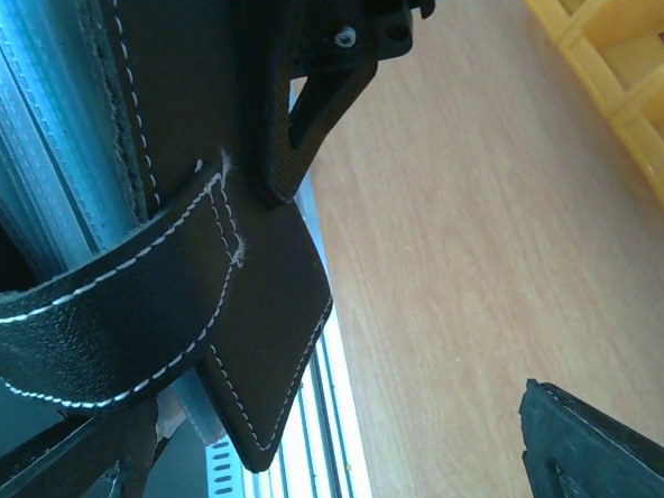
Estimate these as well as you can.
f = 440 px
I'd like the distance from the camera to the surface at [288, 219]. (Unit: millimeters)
120 millimeters
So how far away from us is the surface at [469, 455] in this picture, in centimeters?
40.6 centimeters
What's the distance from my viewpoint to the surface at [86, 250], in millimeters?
67 millimeters
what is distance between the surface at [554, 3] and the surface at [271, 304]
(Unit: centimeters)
59.0 centimeters
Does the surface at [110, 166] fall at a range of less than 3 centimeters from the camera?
no
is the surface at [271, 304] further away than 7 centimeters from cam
yes
